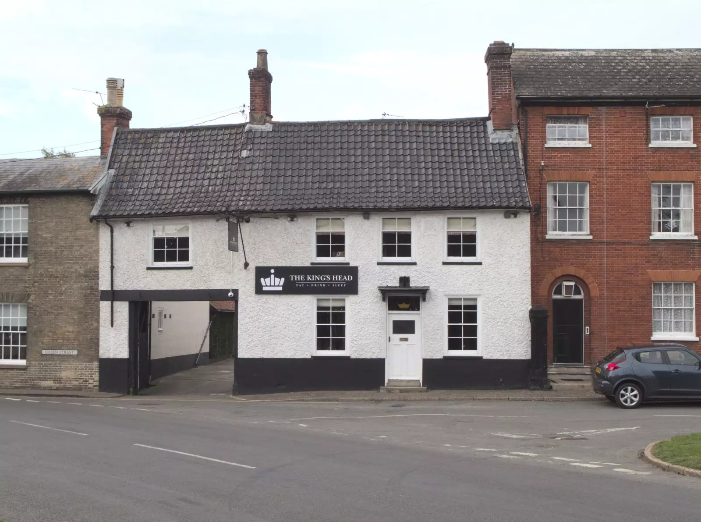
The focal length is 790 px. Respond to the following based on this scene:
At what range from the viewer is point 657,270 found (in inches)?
907

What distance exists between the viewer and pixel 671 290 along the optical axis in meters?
23.2

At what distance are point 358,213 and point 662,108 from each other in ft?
31.5

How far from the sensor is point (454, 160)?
935 inches

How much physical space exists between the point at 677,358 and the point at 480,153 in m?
8.59

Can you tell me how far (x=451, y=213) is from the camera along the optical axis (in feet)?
74.5

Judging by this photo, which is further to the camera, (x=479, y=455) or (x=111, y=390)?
(x=111, y=390)

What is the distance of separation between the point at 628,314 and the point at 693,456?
12325mm

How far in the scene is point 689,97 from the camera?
23.0 meters

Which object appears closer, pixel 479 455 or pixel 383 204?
pixel 479 455

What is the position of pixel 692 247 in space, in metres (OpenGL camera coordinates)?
(10.02, 0.39, -23.06)

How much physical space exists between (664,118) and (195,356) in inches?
808

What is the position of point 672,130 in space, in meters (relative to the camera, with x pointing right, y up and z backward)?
(9.63, 3.89, -23.52)

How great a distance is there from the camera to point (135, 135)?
2570cm

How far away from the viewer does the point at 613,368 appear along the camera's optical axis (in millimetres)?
18516

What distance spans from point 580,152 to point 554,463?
46.0 feet

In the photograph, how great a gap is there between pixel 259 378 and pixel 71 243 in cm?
708

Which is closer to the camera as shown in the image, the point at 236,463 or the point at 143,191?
the point at 236,463

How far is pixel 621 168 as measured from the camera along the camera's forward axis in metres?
23.3

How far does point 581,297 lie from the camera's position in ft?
76.7

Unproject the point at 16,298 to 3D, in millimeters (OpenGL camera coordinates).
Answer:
(-10225, -1141, -24078)
